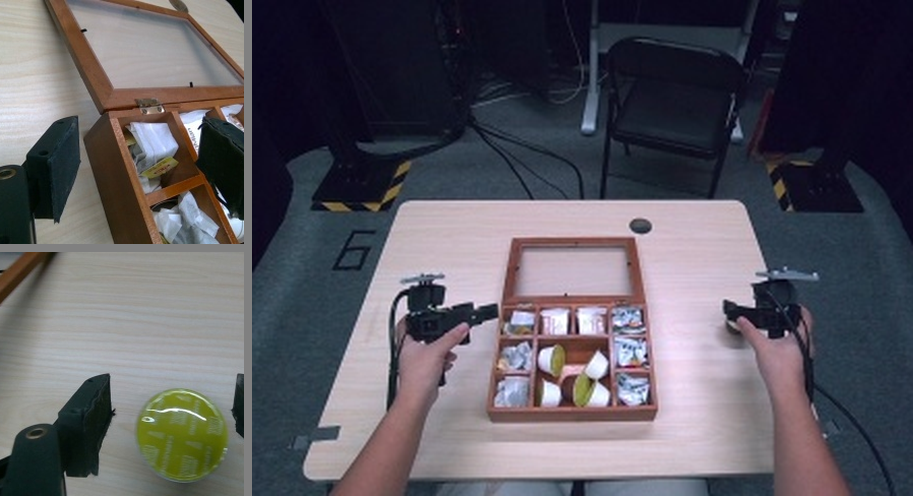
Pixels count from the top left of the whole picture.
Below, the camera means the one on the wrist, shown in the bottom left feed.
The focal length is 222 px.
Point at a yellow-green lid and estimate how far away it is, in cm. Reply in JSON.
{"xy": [182, 435], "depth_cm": 12.6}
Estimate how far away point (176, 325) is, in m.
0.209
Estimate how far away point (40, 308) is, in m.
0.234
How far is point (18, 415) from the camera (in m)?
0.180
